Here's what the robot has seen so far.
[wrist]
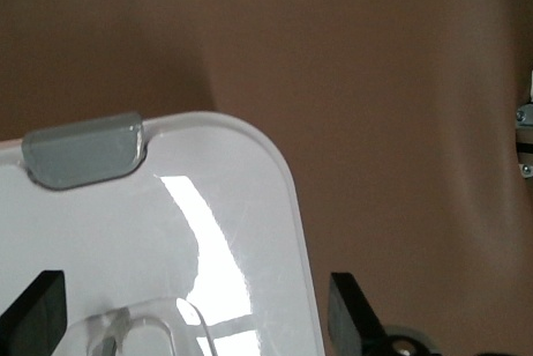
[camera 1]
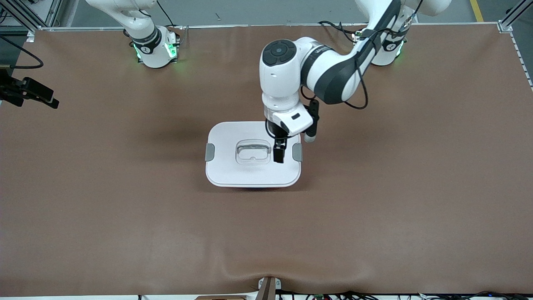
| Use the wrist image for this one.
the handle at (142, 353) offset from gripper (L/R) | Left: 38 mm. |
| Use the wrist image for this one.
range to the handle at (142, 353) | 257 mm. |
